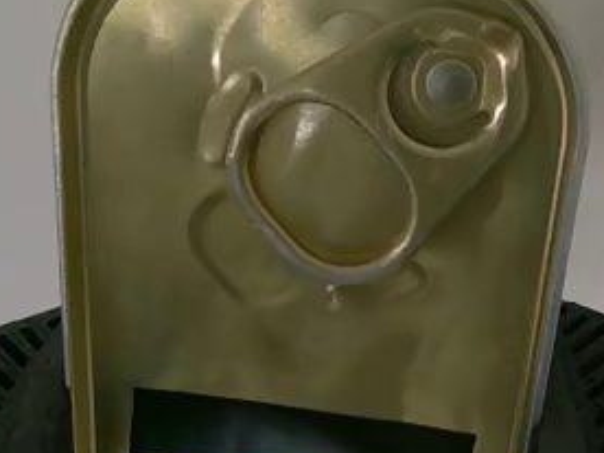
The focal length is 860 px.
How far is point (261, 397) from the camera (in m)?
0.095
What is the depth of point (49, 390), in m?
0.097
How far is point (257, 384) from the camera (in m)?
0.095
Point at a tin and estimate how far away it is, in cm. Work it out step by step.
Pixel: (324, 335)
Opposite edges: (66, 331), (554, 331)
Size in the image = 554 - 66 = 488 px
Actual size ~ 5.3 cm
Depth = focal length * actual size / size in the image = 860 * 5.3 / 488 = 9.3 cm
